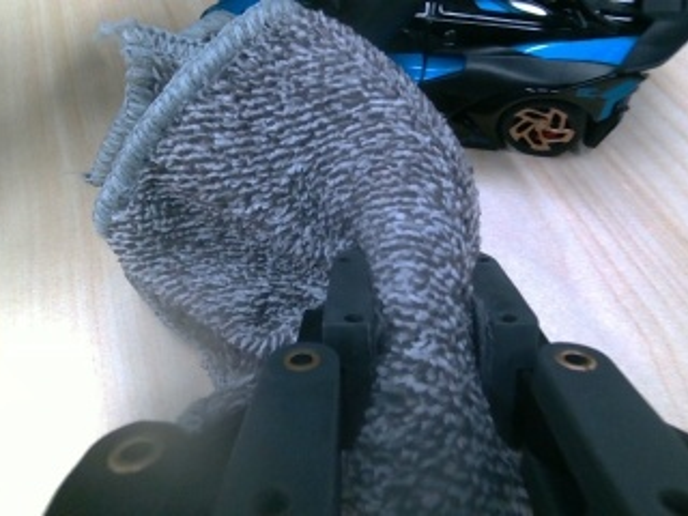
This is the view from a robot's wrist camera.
dist the surface at (667, 319) to the surface at (52, 241):
181 mm.
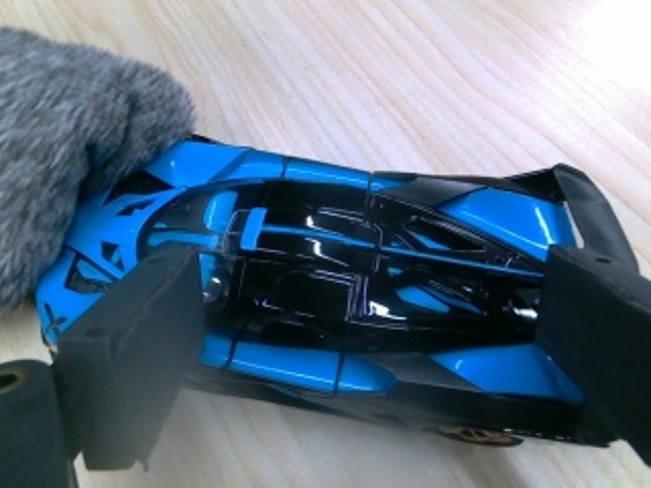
dist the surface at (234, 220) to the surface at (363, 275):
35 mm.
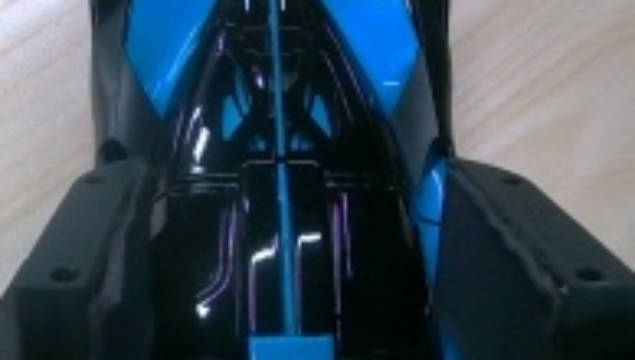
dist the surface at (626, 14) to the surface at (184, 345):
145 mm.
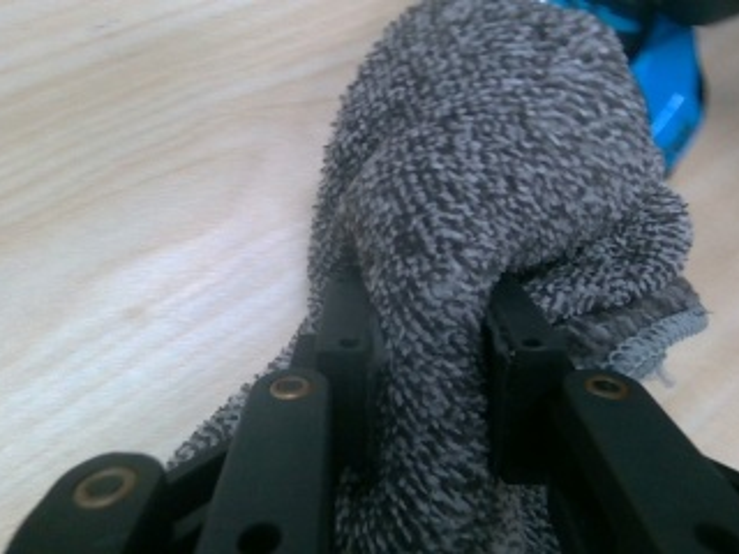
dist the surface at (65, 460) to the surface at (396, 47):
107 mm.
